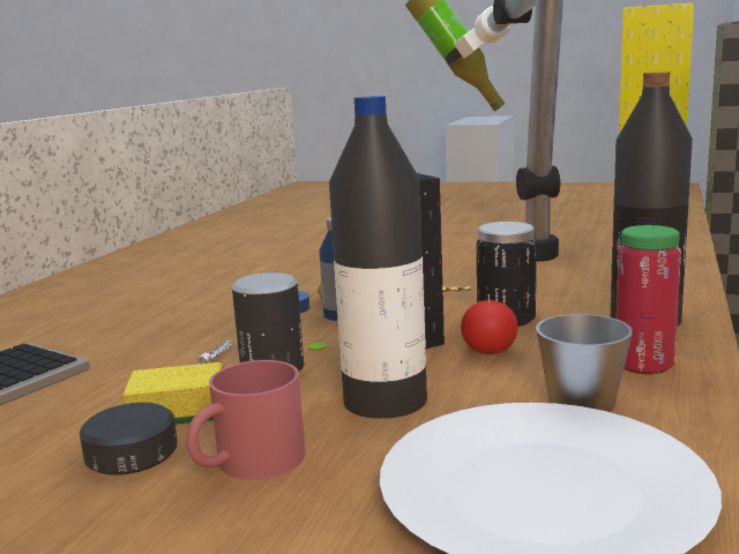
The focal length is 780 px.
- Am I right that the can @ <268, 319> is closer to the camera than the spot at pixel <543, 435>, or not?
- no
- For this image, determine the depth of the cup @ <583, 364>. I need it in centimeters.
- 73.4 cm
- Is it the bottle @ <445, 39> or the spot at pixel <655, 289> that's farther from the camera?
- the bottle @ <445, 39>
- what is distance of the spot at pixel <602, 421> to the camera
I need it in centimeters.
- 71.7 cm
